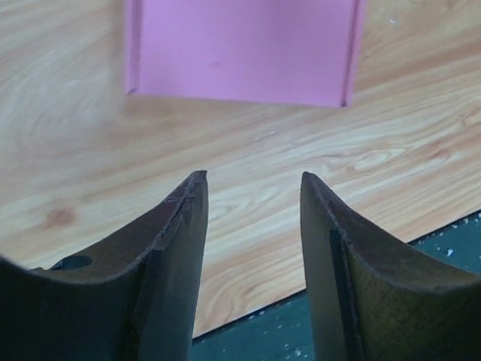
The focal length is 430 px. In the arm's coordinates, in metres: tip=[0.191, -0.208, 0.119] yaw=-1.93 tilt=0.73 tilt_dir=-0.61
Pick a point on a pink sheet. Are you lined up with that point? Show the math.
Pink sheet: pixel (245, 18)
Where the gripper would land if lowered vertically: (213, 124)
Offset right in the image ≈ 0.013 m
Offset up in the image ≈ 0.062 m
Image right, in the arm's axes = (cos(yaw), sin(yaw)) = (cos(-1.93), sin(-1.93)) = (-0.352, -0.936)
Image up, in the arm's axes = (-sin(yaw), cos(yaw)) = (0.936, -0.352)
Move = offset right · image right + offset up · image up = 0.013 · (-0.352, -0.936) + 0.062 · (0.936, -0.352) = (0.053, -0.034) m
Goal = tip + move = (0.191, -0.208) + (0.053, -0.034) = (0.244, -0.242) m
Distance to move = √(0.053² + (-0.034)²) = 0.063 m
Lined up (within 0.02 m)? 0.063 ≥ 0.02, so no
